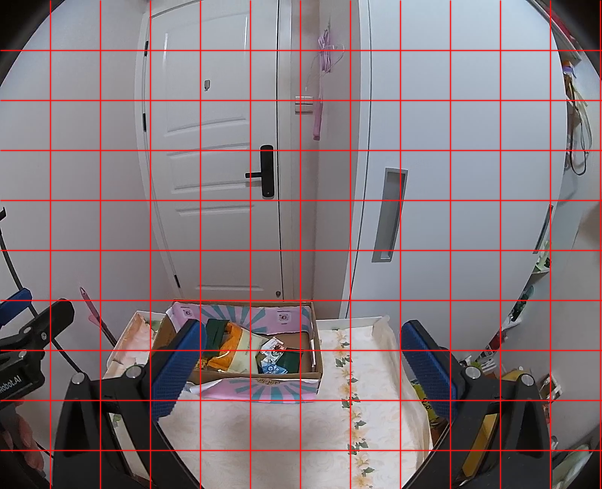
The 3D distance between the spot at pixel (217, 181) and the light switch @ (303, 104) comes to 0.589 m.
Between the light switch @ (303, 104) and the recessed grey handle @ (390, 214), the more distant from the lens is the light switch.
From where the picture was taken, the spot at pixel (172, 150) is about 0.998 m away.
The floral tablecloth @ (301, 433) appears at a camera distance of 0.313 m.
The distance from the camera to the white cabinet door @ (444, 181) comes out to 0.374 m.
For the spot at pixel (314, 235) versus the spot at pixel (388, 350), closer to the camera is the spot at pixel (388, 350).
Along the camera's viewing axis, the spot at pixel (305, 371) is 0.418 m out.
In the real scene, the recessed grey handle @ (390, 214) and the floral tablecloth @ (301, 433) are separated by 0.431 m, point to point.
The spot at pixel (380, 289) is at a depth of 0.510 m.
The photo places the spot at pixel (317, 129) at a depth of 0.612 m.
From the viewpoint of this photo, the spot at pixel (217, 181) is 1.115 m away.
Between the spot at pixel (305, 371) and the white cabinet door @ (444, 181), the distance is 0.468 m.
